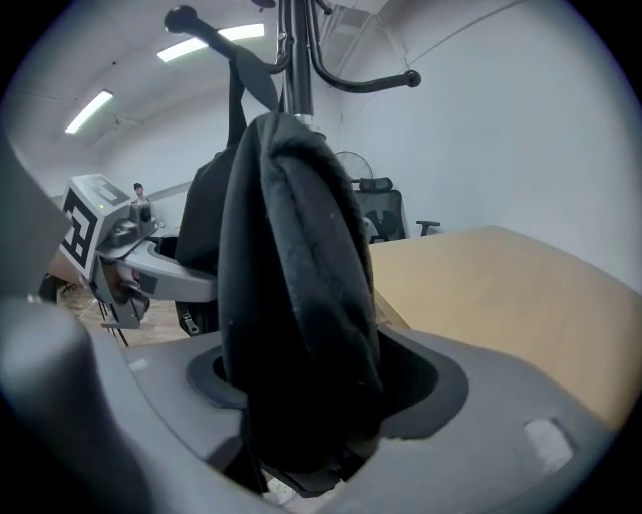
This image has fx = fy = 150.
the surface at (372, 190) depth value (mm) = 1422
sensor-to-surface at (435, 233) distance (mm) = 1039
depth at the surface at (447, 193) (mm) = 866
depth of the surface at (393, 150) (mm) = 1289
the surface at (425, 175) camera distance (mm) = 1016
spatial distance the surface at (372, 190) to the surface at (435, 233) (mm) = 726
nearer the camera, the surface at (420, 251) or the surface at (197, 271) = surface at (197, 271)
